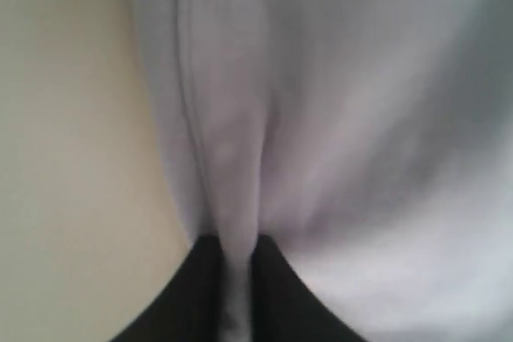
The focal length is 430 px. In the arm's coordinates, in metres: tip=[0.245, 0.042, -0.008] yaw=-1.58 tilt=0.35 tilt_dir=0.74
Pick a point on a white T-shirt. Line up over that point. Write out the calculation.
White T-shirt: at (233, 184)
Going straight down, the gripper lands at: (237, 270)
Error right in the picture ≈ -0.001 m
Error up in the picture ≈ 0.025 m
Picture right, in the arm's axes = (cos(yaw), sin(yaw)) = (cos(-1.58), sin(-1.58)) = (-0.009, -1.000)
Picture up, in the arm's axes = (-sin(yaw), cos(yaw)) = (1.000, -0.009)
Move = error right * picture right + error up * picture up = -0.001 * (-0.009, -1.000) + 0.025 * (1.000, -0.009) = (0.025, 0.001) m
New position = tip + move = (0.245, 0.042) + (0.025, 0.001) = (0.270, 0.043) m
Length of the move = sqrt(0.025^2 + 0.001^2) = 0.025 m
Lined up before the move (within 0.02 m)? 0.025 >= 0.02, so no
